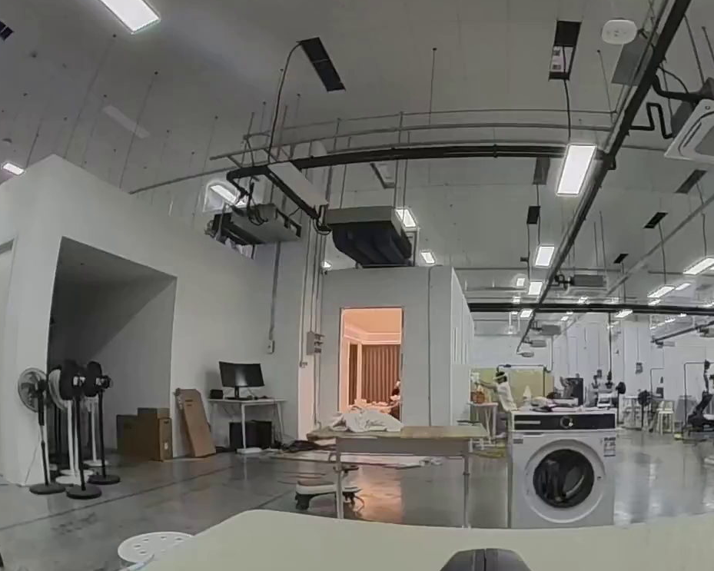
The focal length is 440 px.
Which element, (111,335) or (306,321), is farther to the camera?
(306,321)

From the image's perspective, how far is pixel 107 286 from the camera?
6029 millimetres

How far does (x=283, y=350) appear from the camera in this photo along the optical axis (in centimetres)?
717.4

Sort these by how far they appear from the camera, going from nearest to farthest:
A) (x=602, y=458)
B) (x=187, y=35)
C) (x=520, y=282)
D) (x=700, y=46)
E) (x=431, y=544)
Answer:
(x=431, y=544), (x=602, y=458), (x=700, y=46), (x=187, y=35), (x=520, y=282)

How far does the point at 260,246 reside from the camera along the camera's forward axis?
770.8 cm

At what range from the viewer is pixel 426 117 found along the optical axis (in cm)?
674.6

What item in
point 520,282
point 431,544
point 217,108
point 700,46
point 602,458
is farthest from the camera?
point 520,282

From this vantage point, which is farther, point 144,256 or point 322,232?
point 322,232

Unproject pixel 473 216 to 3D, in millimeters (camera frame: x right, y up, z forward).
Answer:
(2364, 1485, 8847)

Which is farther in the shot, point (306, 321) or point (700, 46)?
point (306, 321)

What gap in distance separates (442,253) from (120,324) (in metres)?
6.22

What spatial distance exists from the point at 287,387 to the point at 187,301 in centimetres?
216.0

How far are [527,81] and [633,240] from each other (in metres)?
4.49

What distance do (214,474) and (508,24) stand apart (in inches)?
246.18

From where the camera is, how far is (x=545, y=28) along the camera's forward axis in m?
4.57

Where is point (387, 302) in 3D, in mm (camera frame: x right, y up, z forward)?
(532, -292, 7637)

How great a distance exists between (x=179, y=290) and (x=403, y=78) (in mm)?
4219

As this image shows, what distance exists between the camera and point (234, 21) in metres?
5.01

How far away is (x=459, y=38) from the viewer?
5065 millimetres

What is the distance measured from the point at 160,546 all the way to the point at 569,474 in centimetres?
203.8

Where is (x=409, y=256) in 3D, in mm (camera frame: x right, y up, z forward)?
(884, 508, 7522)

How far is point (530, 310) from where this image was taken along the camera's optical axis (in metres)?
7.98

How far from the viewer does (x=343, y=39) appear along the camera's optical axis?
534.1 cm
